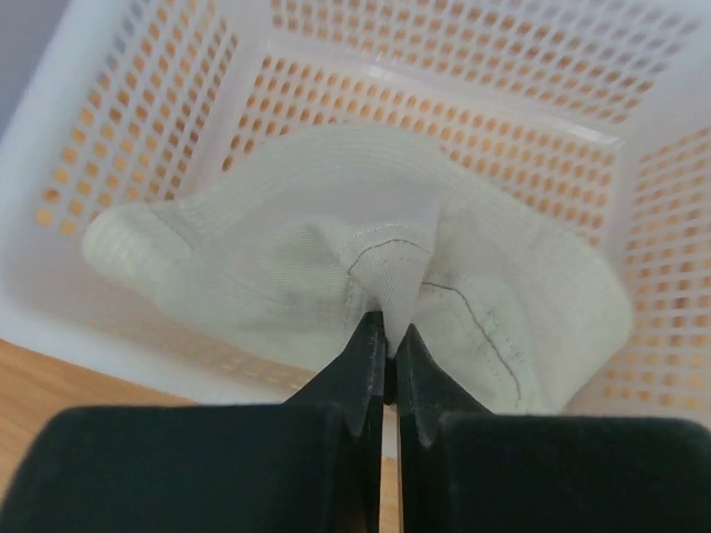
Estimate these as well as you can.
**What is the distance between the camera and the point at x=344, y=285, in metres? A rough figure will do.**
0.15

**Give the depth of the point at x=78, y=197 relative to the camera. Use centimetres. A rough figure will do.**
24

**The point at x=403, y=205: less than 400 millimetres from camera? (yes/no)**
Yes

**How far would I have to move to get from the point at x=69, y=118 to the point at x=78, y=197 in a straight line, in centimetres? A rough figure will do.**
4

